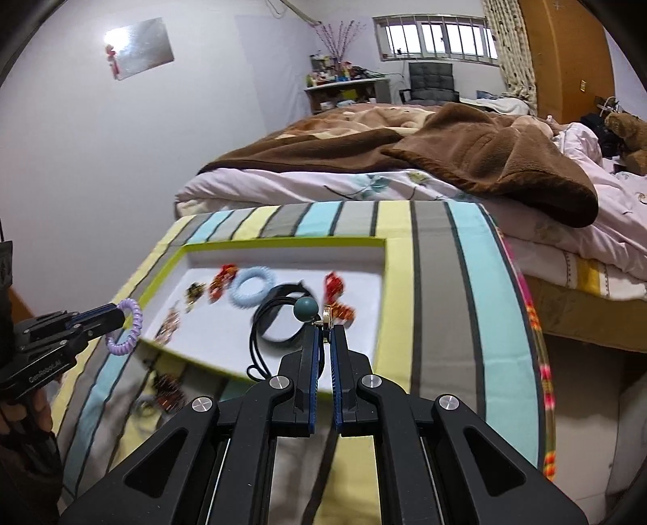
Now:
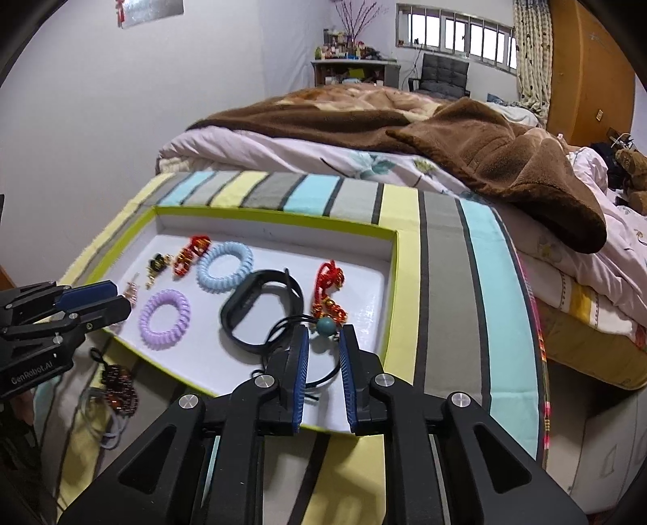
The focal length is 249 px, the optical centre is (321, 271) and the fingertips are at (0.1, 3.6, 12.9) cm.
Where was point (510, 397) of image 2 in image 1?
[504, 361]
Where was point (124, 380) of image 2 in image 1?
[173, 384]
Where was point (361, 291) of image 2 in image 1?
[364, 292]
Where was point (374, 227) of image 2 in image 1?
[371, 239]
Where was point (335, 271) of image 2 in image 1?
[337, 280]
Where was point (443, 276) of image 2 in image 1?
[434, 269]
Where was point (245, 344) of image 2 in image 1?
[274, 342]
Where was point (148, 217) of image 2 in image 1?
[179, 255]
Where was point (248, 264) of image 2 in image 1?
[270, 282]
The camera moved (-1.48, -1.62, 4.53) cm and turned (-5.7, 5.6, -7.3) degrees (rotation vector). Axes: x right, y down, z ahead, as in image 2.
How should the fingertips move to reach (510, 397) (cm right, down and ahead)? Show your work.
In image 1: (504, 361)
Lens distortion: too large to triangulate
Estimated depth ≈ 11.9 cm
Right of the camera ≈ 13.2 cm
Down from the camera ≈ 8.8 cm
From the fingertips = (right, down, depth) − fingertips = (13.2, 8.8, 11.9) − (0.1, 3.6, 12.9) = (13.1, 5.2, -1.0) cm
If I closed now, would that point be between the fingertips? no
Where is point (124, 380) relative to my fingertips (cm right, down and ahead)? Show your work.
In image 1: (173, 384)
Lens distortion: too large to triangulate
Estimated depth ≈ 13.0 cm
Right of the camera ≈ -14.9 cm
Down from the camera ≈ 8.3 cm
From the fingertips = (right, down, depth) − fingertips = (-14.9, 8.3, 13.0) − (0.1, 3.6, 12.9) = (-15.0, 4.7, 0.1) cm
If I closed now, would that point be between the fingertips? no
